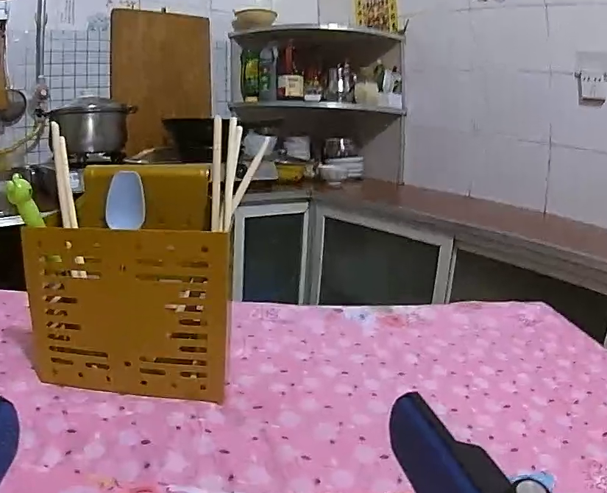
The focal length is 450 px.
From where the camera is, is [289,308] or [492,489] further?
[289,308]

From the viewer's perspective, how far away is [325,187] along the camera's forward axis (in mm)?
1612

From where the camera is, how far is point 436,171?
1.780 metres

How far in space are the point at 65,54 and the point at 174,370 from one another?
1.521 meters

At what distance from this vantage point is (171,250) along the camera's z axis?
29.1cm

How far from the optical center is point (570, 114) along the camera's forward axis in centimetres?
131.0

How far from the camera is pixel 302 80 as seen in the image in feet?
5.841

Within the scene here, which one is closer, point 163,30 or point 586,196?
point 586,196

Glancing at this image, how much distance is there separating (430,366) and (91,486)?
0.990 ft

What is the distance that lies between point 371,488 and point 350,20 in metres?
2.112

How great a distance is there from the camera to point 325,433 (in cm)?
29.1

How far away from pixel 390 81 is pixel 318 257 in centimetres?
82.8

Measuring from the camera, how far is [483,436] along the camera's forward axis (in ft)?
0.975

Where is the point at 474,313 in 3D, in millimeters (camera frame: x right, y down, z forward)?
(214, 79, 527)

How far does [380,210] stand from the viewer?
50.99 inches

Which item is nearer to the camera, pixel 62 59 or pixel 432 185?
pixel 62 59

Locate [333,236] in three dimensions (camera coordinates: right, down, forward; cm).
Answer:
(9.9, -3.2, 147.1)
